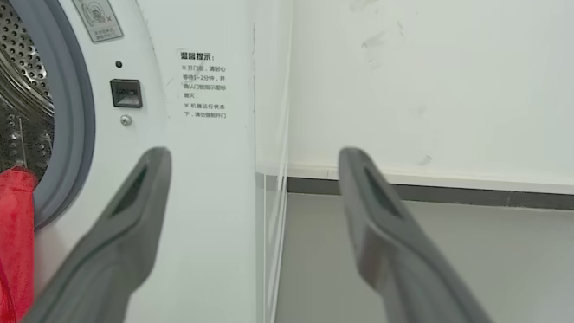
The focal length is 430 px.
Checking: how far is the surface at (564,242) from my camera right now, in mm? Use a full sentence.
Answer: The z-distance from the camera to the surface at (564,242) is 923 millimeters.
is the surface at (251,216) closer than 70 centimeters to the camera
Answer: Yes.
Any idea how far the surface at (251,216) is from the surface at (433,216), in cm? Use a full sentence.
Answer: The Euclidean distance from the surface at (251,216) to the surface at (433,216) measures 73.6 centimeters.
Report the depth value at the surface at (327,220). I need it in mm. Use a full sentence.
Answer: From where the picture was taken, the surface at (327,220) is about 965 millimeters away.
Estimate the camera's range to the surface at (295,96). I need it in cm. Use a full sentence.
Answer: From where the picture was taken, the surface at (295,96) is about 89.8 centimeters away.
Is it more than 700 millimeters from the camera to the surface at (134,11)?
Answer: No.
